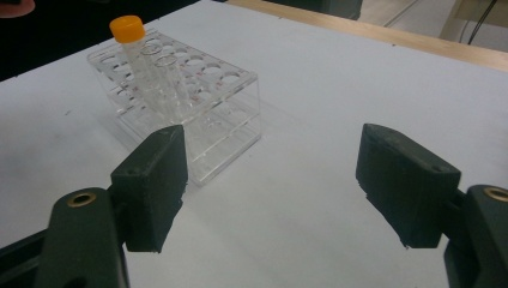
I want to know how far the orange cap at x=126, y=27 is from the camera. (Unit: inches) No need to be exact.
about 7 in
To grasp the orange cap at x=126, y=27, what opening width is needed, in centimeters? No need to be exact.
about 2 cm
